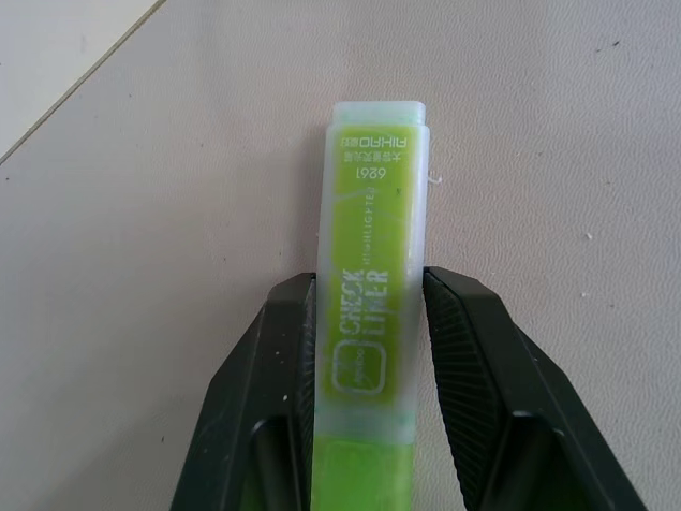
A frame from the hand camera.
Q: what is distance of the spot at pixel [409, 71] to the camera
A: About 0.112 m from the camera.
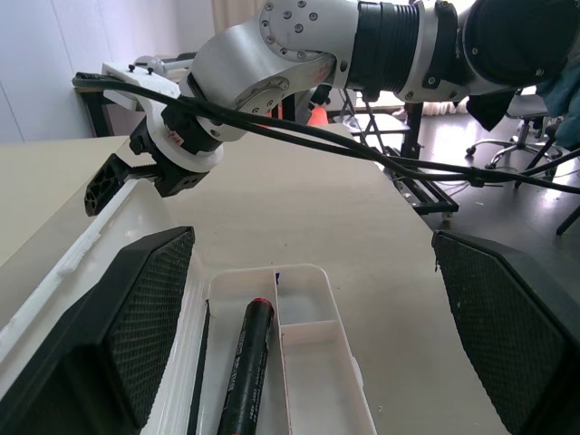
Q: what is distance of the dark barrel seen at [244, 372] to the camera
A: About 0.188 m from the camera.
